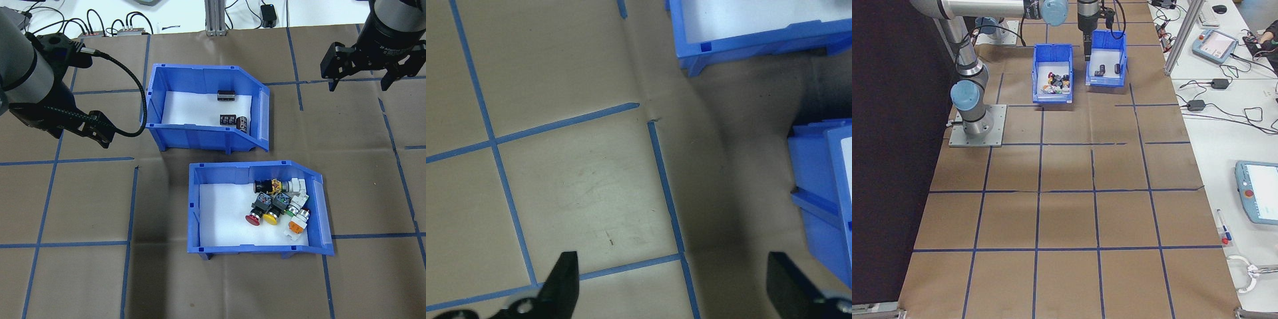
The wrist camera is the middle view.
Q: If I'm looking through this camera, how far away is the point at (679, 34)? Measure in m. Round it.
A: Roughly 0.31m from the viewpoint.
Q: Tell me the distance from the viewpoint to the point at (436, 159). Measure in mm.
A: It's 484mm away.
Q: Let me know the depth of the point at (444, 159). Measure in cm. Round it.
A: 48cm, roughly.
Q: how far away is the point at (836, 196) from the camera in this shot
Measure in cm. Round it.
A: I'd say 32cm.
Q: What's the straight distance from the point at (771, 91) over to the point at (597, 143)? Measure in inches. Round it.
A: Around 10in.
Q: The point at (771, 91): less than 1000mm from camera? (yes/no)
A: yes
